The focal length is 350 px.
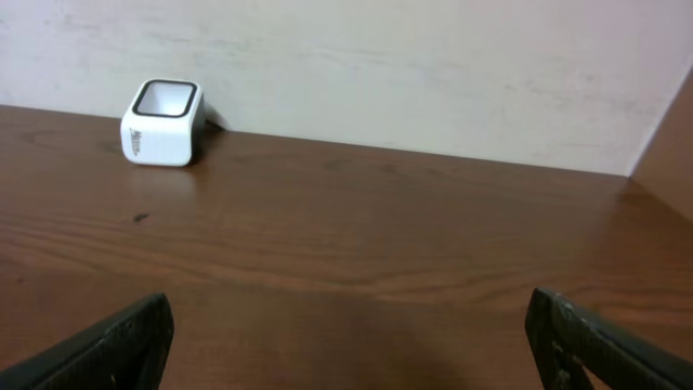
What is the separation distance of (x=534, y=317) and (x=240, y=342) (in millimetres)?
235

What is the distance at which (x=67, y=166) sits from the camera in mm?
452

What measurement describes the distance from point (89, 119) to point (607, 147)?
897 mm

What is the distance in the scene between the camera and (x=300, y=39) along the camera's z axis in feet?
1.767

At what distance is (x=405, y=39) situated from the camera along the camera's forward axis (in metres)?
0.535

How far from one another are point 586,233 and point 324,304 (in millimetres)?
373

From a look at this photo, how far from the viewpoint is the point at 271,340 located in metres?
0.274

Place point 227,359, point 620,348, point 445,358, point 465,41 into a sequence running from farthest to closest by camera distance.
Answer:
point 465,41 → point 445,358 → point 227,359 → point 620,348

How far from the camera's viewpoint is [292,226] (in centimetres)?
40.1

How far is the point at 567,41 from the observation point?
532 mm

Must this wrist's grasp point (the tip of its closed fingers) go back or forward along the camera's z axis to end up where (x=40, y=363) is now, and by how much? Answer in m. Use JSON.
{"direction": "back", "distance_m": 0.030}

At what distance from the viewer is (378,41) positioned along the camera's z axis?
53.8cm

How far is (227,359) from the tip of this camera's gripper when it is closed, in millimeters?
203

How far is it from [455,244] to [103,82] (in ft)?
1.981

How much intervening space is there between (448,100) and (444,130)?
5.2cm

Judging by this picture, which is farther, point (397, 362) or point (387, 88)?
point (387, 88)

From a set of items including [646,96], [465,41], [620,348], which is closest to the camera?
[620,348]

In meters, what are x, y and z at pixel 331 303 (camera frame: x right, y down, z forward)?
(-0.010, 0.098, 0.313)

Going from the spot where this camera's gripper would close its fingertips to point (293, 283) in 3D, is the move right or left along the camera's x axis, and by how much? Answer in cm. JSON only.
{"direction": "left", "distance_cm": 4.6}

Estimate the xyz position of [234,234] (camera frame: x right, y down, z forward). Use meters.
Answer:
(-0.117, 0.044, 0.378)

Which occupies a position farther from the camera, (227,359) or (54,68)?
(54,68)

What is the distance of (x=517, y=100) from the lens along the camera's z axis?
1.895ft

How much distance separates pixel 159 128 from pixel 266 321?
1.009 feet

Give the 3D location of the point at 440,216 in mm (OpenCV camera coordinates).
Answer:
(126, 29, 456)

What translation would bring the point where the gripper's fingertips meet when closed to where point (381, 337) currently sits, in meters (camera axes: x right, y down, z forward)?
(0.032, 0.084, 0.194)

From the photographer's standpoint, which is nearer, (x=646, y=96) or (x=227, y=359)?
(x=227, y=359)

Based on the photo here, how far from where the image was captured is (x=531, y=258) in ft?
1.324
